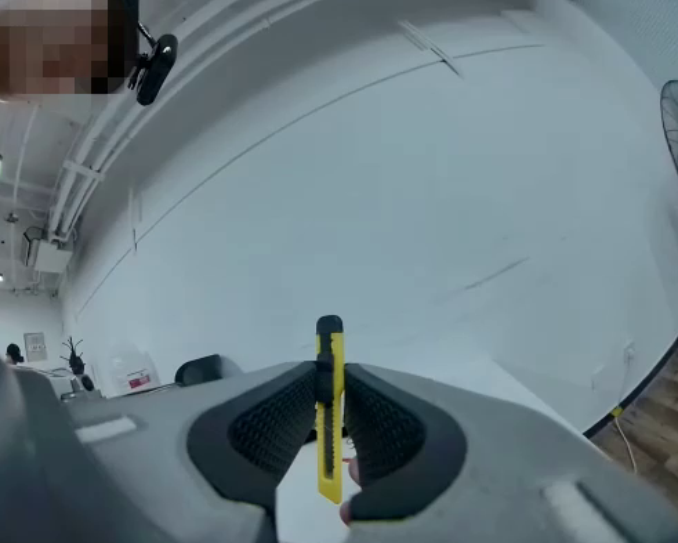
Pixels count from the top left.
Q: Tell me how far into the scene point [181, 330] sits, measured from the camera. Roughly is fine. Write numbers in words.
A: one hundred nine centimetres
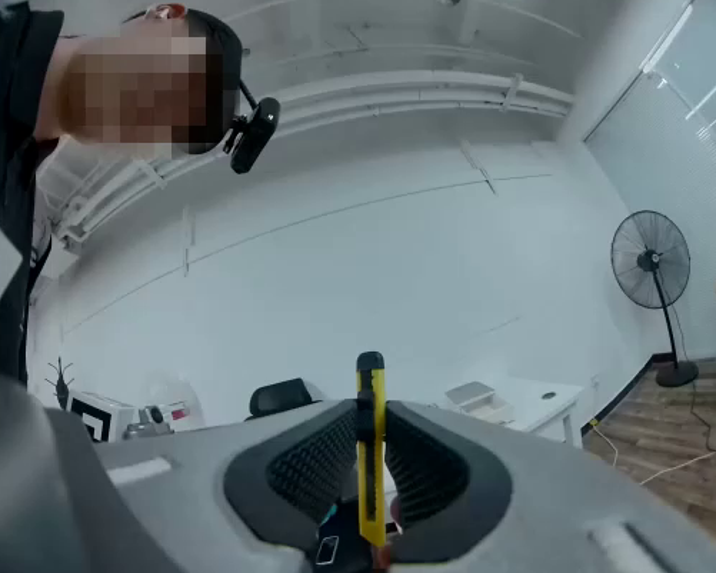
Q: Tell me how far into the scene point [345, 126] sits, measured from the camera. Roughly is fine. Write numbers in words.
A: one hundred sixty-six centimetres
